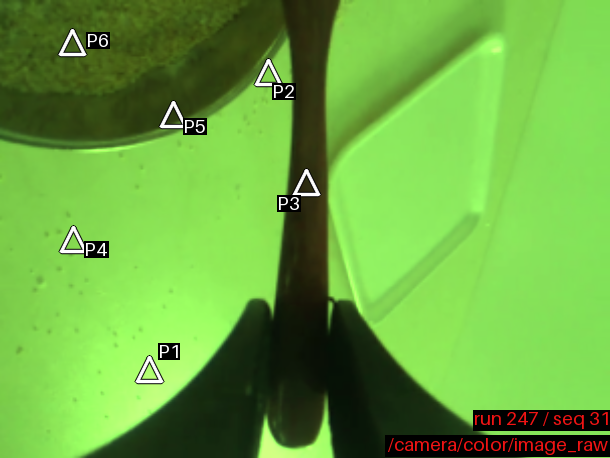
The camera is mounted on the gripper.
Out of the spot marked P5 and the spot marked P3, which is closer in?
The spot marked P3.
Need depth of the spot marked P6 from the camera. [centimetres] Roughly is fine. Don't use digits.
Fifteen centimetres.
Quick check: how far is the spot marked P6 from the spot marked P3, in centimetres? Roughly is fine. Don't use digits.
Nine centimetres.
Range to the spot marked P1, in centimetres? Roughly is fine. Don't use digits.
Thirty-one centimetres.
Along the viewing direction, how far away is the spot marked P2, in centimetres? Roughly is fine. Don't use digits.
Twenty-five centimetres.
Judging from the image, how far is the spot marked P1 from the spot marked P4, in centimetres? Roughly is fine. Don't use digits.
Thirteen centimetres.
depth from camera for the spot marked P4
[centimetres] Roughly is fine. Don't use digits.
Twenty-three centimetres.
